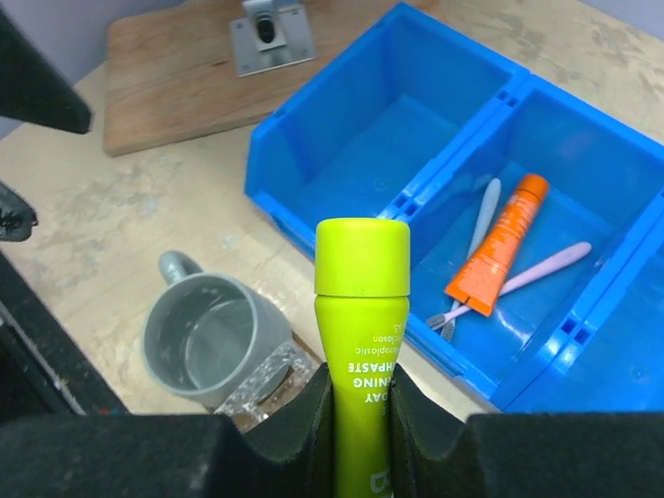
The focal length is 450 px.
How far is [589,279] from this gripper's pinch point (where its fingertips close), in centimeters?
25.1

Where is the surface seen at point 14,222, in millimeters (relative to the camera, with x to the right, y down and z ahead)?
(-100, -8, 150)

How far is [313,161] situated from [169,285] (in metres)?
0.203

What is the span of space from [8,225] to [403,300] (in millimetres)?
126

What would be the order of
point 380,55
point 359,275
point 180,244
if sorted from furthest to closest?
point 180,244 > point 380,55 > point 359,275

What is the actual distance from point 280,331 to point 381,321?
0.866 ft

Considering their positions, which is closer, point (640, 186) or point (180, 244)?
point (640, 186)

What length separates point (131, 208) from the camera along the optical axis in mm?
532

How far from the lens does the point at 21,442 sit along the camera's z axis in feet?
0.111

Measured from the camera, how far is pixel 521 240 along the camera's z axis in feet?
1.365

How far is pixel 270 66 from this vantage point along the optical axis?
22.18 inches

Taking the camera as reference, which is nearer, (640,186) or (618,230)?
(640,186)

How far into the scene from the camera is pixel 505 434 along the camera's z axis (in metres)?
0.034

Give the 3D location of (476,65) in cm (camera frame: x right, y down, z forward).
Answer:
(13.5, -17.0, 40.9)

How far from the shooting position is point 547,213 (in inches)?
17.43

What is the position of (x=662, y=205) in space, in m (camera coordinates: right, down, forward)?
(0.248, -0.032, 0.316)

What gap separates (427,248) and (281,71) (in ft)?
0.965

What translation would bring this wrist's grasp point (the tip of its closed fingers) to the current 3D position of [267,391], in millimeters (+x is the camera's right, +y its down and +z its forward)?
(-55, 62, 173)

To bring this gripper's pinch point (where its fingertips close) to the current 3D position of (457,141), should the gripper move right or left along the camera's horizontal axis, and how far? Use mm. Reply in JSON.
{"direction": "right", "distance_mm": 94}

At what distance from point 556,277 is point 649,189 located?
0.111 metres

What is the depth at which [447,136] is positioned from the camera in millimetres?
497

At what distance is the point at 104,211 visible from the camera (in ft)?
1.762

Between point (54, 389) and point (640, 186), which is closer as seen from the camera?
point (640, 186)

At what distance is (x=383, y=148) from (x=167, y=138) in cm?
25.7

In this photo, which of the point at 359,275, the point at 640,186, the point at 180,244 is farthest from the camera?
the point at 180,244

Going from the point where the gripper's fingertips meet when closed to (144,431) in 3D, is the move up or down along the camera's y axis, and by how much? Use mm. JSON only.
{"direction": "up", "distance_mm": 24}

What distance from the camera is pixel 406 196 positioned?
1.163 feet
